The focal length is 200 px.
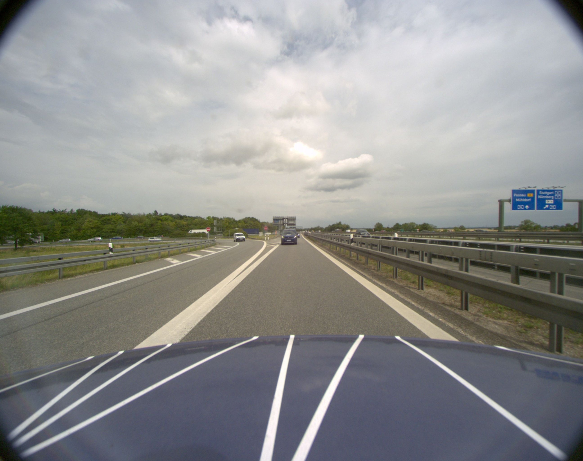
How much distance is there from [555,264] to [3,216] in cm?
9707

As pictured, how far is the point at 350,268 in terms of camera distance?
8972mm

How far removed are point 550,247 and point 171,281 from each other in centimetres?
2309

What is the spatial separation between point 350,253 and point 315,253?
2.98 meters

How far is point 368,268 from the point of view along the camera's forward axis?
8.62 meters

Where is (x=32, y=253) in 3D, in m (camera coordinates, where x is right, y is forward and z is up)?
(-64.43, 50.67, -5.12)

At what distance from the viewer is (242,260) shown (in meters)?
12.3

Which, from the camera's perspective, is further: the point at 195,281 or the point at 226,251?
the point at 226,251

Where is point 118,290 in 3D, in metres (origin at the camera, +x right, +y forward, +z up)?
(-5.53, 6.49, -1.81)

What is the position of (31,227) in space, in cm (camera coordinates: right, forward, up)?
(-7400, 5805, 163)

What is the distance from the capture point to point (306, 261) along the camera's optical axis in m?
10.8

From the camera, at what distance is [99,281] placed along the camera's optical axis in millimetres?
7893

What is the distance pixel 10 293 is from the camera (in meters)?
6.63

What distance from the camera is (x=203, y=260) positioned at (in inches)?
516

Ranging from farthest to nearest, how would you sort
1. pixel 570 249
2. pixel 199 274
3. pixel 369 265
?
1. pixel 570 249
2. pixel 369 265
3. pixel 199 274

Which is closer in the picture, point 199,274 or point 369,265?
point 199,274

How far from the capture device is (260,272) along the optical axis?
845cm

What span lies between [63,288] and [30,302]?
5.06 feet

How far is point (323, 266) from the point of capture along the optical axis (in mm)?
9266

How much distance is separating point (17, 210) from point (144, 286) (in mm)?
88634

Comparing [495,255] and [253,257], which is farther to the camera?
[253,257]

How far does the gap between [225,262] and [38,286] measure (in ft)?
22.4

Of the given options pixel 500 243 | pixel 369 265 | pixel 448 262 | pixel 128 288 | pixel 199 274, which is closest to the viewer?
pixel 448 262
